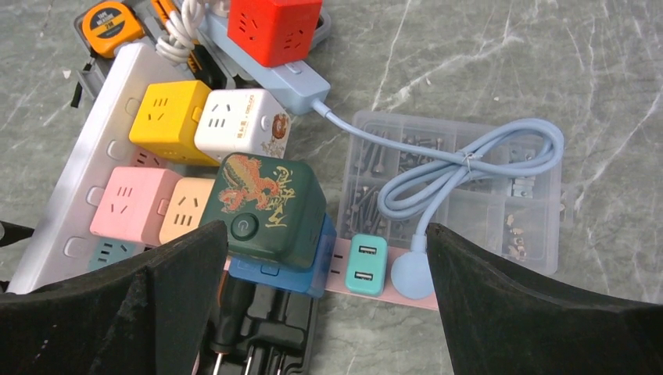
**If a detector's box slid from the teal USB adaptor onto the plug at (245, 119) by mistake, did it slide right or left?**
Left.

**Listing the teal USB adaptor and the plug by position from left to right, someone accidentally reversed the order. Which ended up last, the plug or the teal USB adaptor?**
The plug.

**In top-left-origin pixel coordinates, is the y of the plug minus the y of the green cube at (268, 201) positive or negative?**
Negative.

